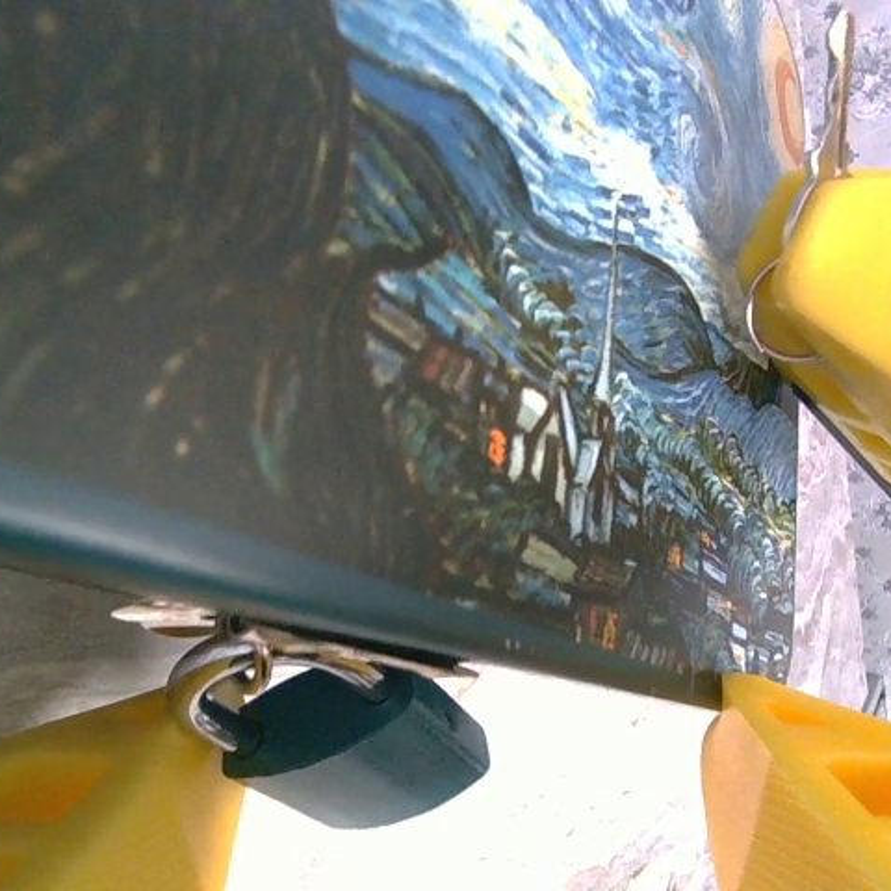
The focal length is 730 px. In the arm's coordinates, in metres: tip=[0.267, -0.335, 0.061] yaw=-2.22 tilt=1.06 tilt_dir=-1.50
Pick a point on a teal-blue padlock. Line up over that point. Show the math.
Teal-blue padlock: at (351, 747)
Where the gripper would land: (466, 720)
Error right in the image ≈ -0.022 m
Error up in the image ≈ 0.001 m
Image right, in the arm's axes = (cos(yaw), sin(yaw)) = (cos(-2.22), sin(-2.22)) = (-0.605, -0.797)
Image up, in the arm's axes = (-sin(yaw), cos(yaw)) = (0.797, -0.605)
Move = error right × image right + error up × image up = -0.022 × (-0.605, -0.797) + 0.001 × (0.797, -0.605) = (0.014, 0.017) m
New position = tip + move = (0.267, -0.335) + (0.014, 0.017) = (0.281, -0.318) m
Length of the move = √(0.014² + 0.017²) = 0.022 m
Lined up before the move (within 0.02 m)? 0.022 ≥ 0.02, so no
